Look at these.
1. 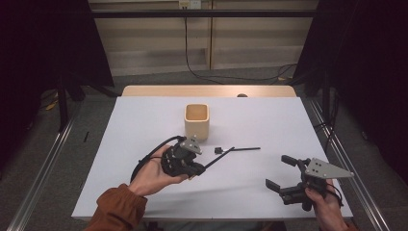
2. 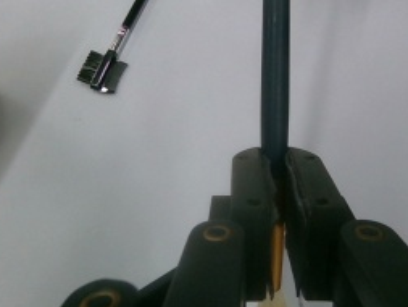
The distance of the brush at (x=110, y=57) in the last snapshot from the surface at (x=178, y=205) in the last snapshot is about 4.2 inches.
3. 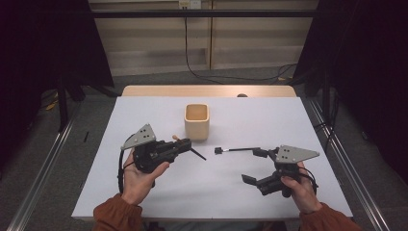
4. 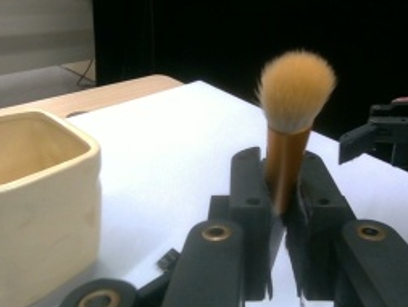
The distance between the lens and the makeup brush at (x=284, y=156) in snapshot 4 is 3.0 inches.
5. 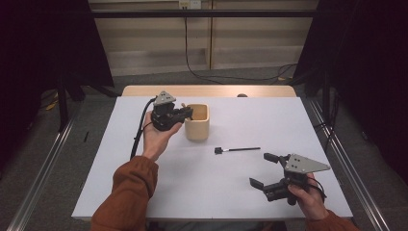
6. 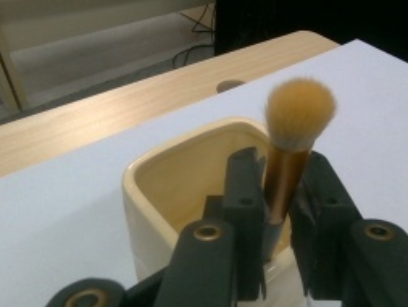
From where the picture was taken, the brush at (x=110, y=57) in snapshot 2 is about 9.2 inches away.
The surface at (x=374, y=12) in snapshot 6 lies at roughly 40.6 inches from the camera.
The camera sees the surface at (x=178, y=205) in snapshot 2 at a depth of 8.0 inches.
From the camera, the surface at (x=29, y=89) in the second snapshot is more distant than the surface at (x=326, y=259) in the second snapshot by 6.5 inches.
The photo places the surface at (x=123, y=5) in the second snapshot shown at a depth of 10.0 inches.
